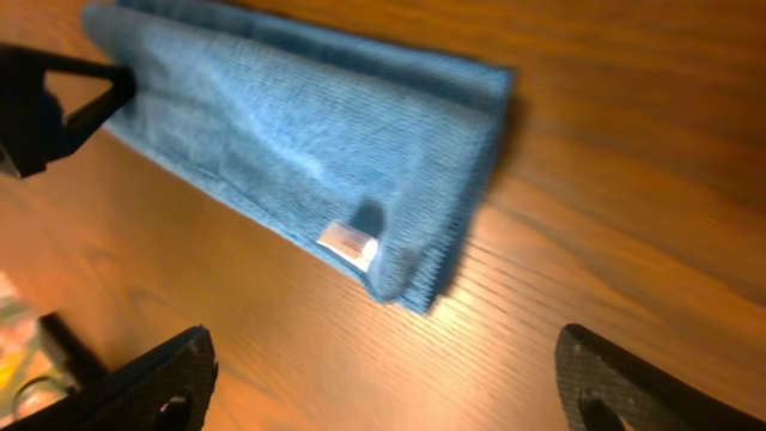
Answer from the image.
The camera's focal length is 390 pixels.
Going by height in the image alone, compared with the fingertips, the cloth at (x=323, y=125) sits higher.
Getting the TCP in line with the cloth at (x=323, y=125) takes 26 mm left and 34 mm up.
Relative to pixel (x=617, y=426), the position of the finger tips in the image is higher.
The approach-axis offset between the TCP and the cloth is 107 mm.
